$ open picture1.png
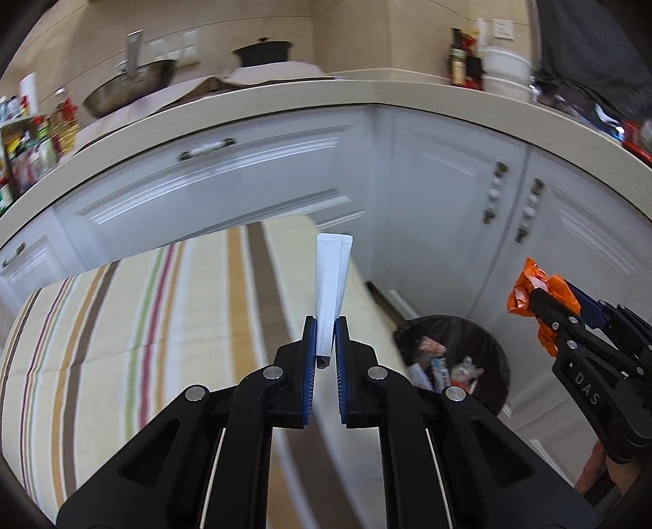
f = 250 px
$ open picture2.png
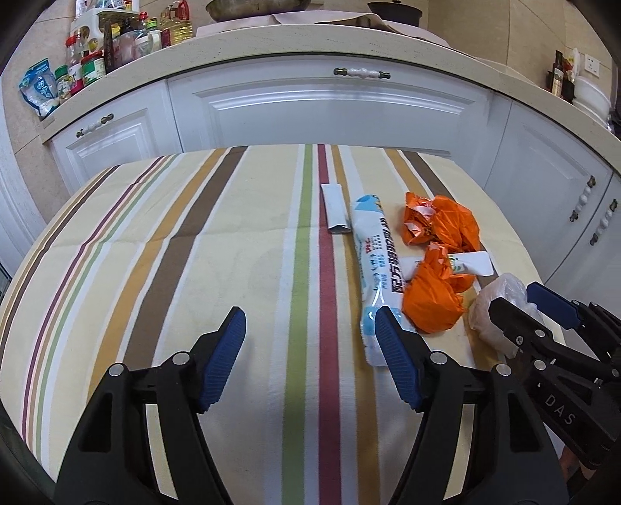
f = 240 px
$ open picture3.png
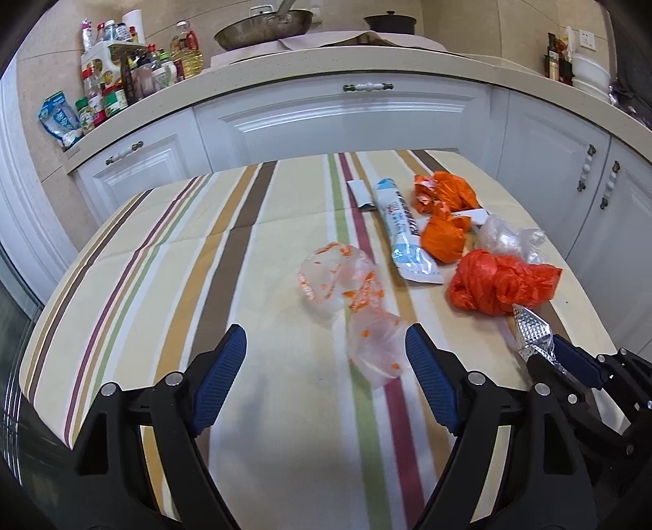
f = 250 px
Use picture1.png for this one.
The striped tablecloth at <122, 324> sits 0.239 meters from the camera.
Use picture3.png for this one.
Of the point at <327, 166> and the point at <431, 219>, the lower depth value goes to the point at <431, 219>.
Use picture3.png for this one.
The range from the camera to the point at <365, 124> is 0.535 meters.
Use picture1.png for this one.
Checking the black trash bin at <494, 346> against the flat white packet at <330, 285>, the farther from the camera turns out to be the black trash bin.
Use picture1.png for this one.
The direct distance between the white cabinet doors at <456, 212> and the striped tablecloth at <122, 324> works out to 0.616 meters.
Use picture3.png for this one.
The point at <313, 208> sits 0.304 meters from the camera.
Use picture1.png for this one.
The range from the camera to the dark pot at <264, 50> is 0.523 meters.
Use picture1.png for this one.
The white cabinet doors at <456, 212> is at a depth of 0.474 meters.
